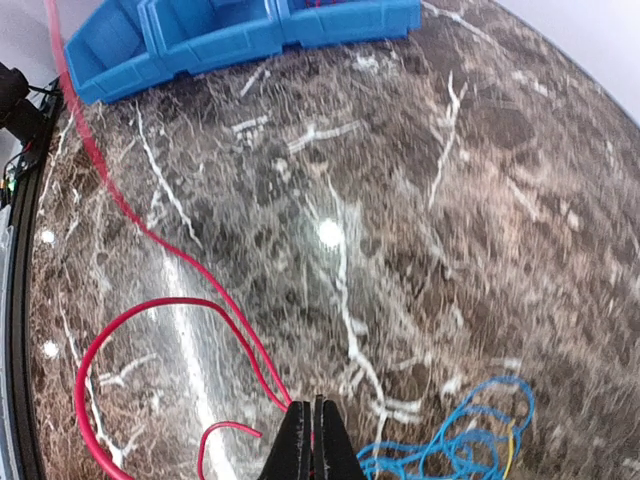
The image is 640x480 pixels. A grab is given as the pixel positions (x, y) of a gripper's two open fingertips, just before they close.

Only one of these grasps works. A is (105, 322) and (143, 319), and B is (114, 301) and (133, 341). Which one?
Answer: A

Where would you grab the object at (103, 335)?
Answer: [[97, 319], [139, 328]]

